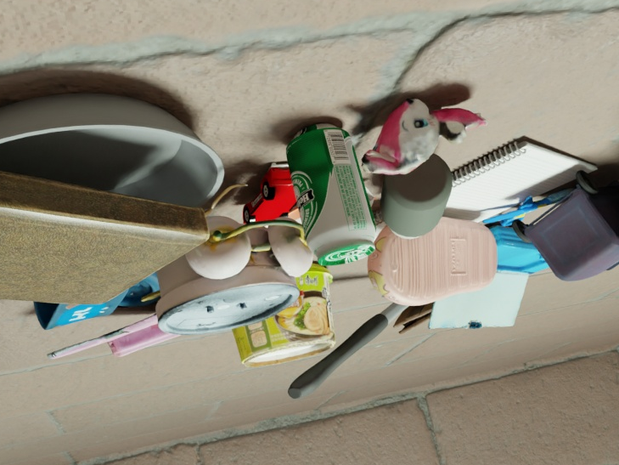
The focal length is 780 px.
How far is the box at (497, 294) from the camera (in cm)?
108.2
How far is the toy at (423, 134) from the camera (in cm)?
59.1
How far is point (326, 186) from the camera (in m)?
0.56
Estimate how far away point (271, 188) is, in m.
0.66
